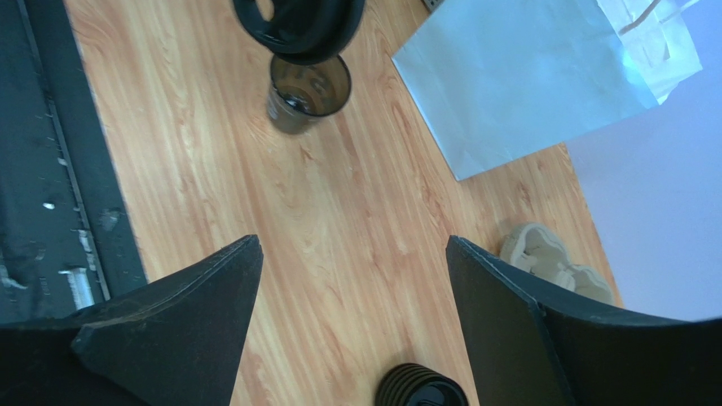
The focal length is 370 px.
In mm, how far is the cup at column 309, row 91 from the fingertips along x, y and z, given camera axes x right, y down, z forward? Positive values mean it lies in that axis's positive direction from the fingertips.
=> (-59, -156, 308)
